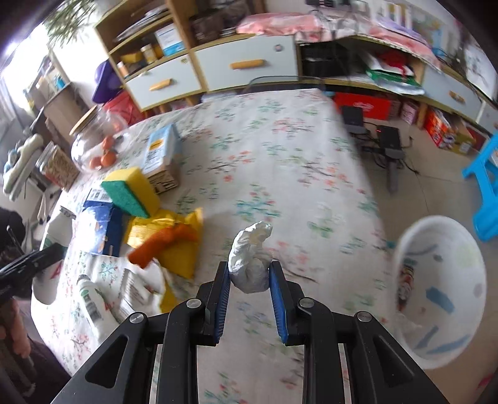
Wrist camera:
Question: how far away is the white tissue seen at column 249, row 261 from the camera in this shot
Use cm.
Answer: Looks like 10.8cm.

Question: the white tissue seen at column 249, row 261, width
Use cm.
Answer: 2.6cm wide.

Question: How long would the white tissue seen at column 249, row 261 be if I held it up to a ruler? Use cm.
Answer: I make the white tissue seen at column 249, row 261 about 4.2cm.

